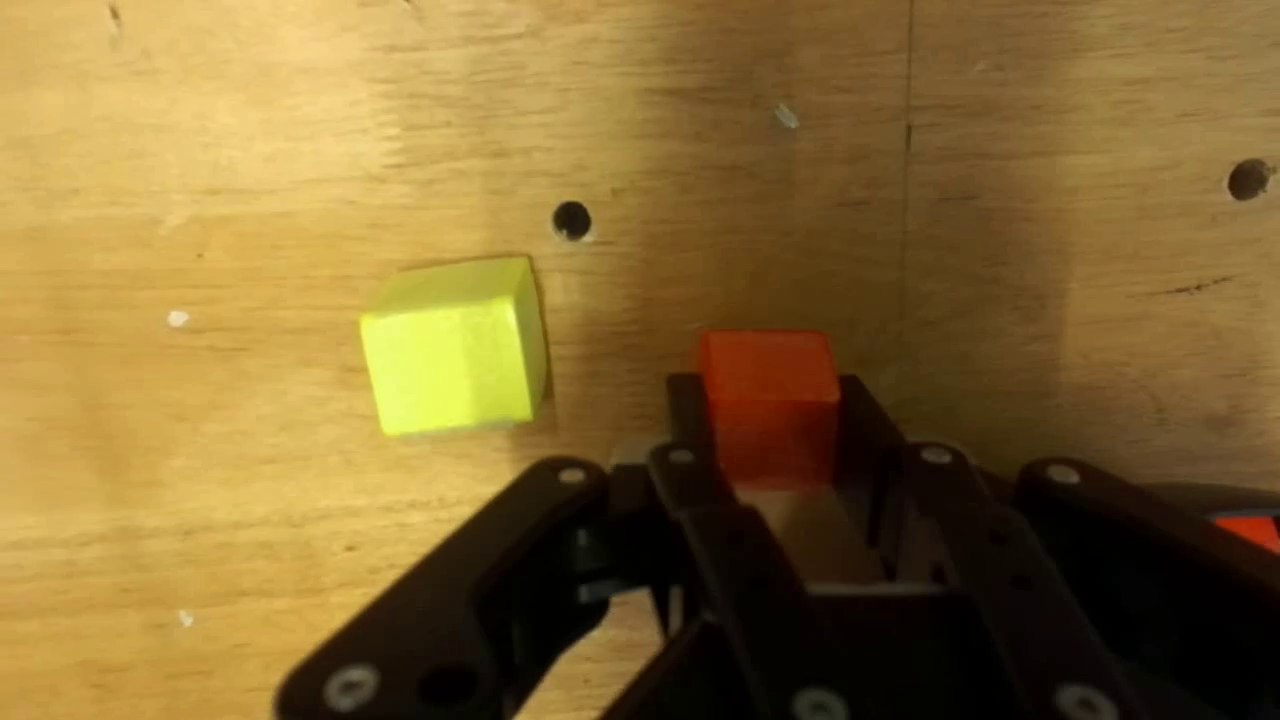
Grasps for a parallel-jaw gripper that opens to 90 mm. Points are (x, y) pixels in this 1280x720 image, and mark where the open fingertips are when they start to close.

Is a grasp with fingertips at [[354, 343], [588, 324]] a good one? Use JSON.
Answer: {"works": true}

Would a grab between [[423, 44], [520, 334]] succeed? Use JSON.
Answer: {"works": false, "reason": "finger_hits_object"}

